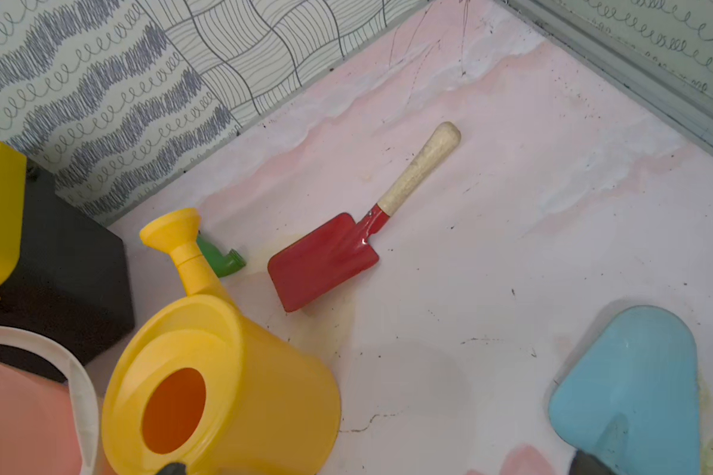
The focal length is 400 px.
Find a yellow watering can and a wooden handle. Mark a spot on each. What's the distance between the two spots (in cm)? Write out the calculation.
Yellow watering can: at (220, 400), depth ~ 20.0 cm
Wooden handle: at (442, 144), depth ~ 33.6 cm
Offset across the image ~ 20.4 cm
Depth offset = 33.6 - 20.0 = 13.6 cm
Straight-line distance = sqrt(offset across the image**2 + depth offset**2) = sqrt(20.4**2 + 13.6**2) = 24.5 cm
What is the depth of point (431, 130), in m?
0.405
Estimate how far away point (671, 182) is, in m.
0.291
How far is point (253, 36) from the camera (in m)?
0.487
